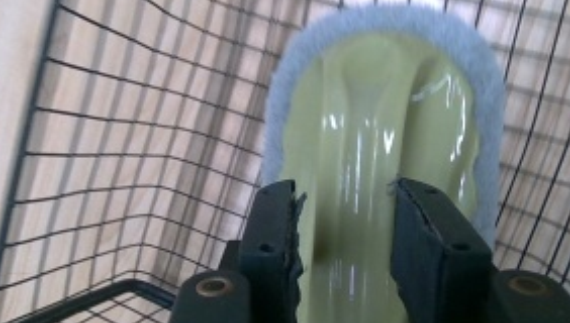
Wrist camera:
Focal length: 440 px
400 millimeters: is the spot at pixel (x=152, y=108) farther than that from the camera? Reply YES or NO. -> NO.
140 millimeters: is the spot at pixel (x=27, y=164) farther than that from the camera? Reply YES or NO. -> YES.
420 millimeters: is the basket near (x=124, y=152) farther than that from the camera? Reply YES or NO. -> NO.
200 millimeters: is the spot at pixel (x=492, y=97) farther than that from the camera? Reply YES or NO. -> NO.
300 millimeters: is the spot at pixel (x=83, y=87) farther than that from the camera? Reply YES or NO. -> NO.
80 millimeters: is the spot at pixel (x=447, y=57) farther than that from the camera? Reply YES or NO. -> YES.
